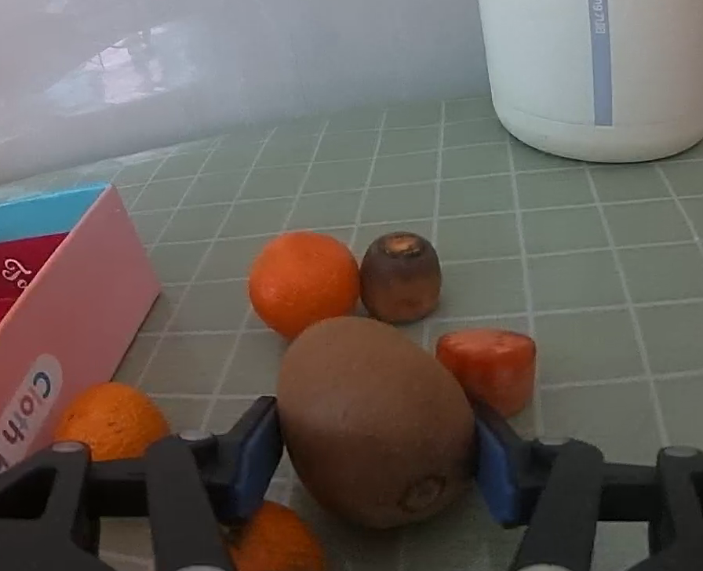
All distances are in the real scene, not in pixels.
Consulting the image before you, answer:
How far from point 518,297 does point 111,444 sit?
144 mm

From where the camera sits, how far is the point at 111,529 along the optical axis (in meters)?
0.158

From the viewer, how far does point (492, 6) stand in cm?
25.4

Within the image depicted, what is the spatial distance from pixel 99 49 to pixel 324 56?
0.607 ft

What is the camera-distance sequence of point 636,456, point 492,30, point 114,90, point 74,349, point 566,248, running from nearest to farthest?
point 636,456, point 74,349, point 566,248, point 492,30, point 114,90

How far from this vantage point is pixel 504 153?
0.952ft

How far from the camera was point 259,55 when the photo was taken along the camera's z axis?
1.288 ft

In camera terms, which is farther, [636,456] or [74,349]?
[74,349]

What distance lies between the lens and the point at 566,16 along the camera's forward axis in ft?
0.725

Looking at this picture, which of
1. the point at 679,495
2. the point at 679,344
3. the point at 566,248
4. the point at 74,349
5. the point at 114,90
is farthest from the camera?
the point at 114,90

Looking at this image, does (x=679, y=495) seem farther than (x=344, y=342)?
No

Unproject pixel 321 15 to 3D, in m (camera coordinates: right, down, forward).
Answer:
(-0.022, -0.182, 0.366)

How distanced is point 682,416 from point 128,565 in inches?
6.64

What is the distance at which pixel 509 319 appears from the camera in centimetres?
19.8

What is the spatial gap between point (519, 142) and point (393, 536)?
22.3 cm

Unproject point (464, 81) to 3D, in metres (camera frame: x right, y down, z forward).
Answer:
(0.076, -0.139, 0.376)

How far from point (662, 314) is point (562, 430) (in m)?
0.060

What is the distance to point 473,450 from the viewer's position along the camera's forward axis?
0.117 meters

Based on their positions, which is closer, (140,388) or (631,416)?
(631,416)

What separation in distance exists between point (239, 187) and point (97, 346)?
14.4cm

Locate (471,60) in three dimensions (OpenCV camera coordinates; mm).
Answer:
(79, -151, 366)

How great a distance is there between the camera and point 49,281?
0.605 feet

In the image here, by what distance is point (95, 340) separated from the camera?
0.209 m
